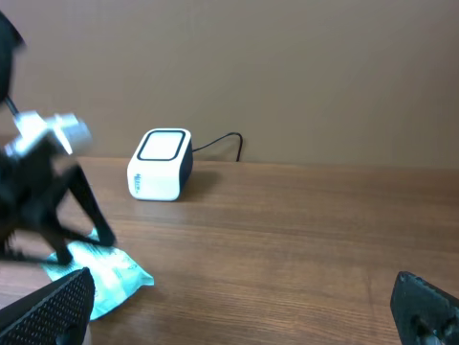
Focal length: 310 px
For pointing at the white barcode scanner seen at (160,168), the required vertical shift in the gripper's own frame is down.
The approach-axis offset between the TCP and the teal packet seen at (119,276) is 16.2cm.
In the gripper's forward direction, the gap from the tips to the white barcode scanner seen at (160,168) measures 37.7cm.
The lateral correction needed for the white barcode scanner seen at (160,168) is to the left.
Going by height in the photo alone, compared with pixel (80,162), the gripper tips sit lower.
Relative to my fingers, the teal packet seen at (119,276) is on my left.
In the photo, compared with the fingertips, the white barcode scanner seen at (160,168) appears higher.
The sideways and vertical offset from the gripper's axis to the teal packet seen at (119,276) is 12.3cm left and 15.0cm down.
